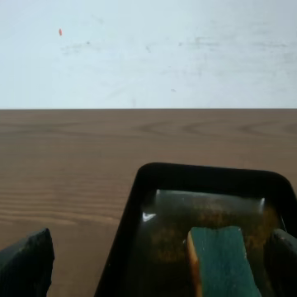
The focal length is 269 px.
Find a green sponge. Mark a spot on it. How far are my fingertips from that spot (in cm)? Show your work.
Where the fingertips would meet: pixel (157, 243), depth ≈ 9.5 cm
Green sponge: pixel (221, 263), depth ≈ 23.6 cm
Forward = object depth - fingertip depth = 23.6 - 9.5 = 14.1 cm
Right of the fingertips ≈ 5.5 cm
Down from the fingertips ≈ 6.8 cm
Total distance = √(forward² + right² + down²) = √(14.1² + 5.5² + 6.8²) = 16.6 cm
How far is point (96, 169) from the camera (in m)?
0.41
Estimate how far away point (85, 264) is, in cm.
27.3
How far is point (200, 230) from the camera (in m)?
0.27
